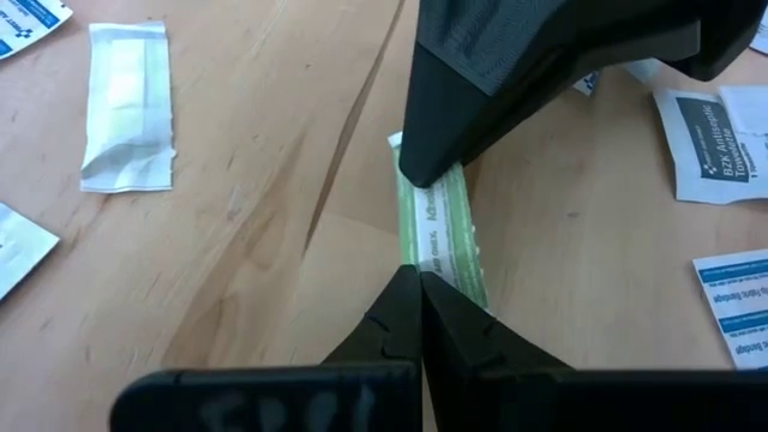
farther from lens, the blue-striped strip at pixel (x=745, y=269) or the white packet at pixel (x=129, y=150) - The blue-striped strip.
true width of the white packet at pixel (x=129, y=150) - 0.02 meters.
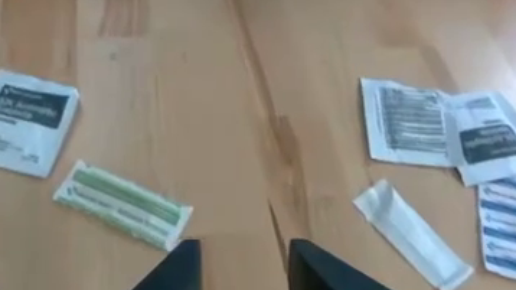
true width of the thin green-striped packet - 0.02 meters.
